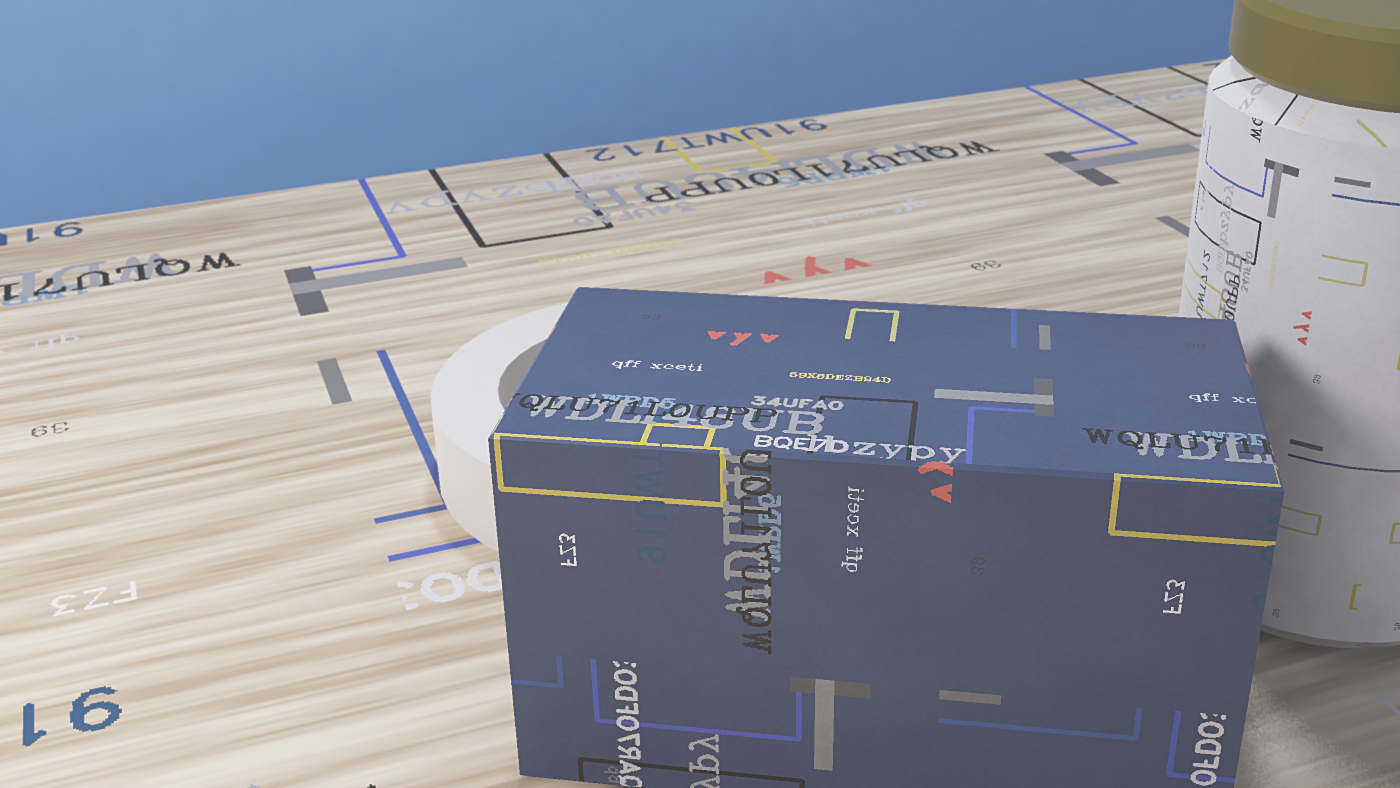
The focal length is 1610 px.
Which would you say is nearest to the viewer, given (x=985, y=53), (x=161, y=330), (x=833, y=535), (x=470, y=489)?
(x=833, y=535)

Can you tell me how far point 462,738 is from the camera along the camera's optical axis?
12.74 inches

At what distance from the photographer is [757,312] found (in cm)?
32.0

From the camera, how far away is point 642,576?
0.937 feet

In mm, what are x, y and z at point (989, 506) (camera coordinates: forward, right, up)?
(267, 48, -19)

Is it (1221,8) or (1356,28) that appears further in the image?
(1221,8)

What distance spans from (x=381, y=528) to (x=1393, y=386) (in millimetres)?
231

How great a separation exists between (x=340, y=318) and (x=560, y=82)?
26.0 cm

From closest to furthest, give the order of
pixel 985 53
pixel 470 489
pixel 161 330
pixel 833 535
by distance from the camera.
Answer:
pixel 833 535 < pixel 470 489 < pixel 161 330 < pixel 985 53

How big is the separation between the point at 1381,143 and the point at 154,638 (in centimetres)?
27.2

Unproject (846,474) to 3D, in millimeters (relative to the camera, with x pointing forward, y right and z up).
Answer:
(269, 25, -13)

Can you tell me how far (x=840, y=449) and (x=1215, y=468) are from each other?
6.1 cm

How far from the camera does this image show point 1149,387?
0.943 feet

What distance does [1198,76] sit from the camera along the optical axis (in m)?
0.715

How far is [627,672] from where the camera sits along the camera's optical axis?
0.296 meters

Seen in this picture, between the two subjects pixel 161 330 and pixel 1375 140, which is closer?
pixel 1375 140

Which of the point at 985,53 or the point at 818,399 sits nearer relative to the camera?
the point at 818,399

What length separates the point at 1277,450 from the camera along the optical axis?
32.4 centimetres

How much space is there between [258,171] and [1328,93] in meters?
0.512

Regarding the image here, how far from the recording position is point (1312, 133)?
0.972ft

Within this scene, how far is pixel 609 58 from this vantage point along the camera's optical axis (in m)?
0.735

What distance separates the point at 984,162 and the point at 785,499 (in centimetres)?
37.6

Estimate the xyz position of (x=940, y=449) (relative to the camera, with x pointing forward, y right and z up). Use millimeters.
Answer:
(269, 40, -9)
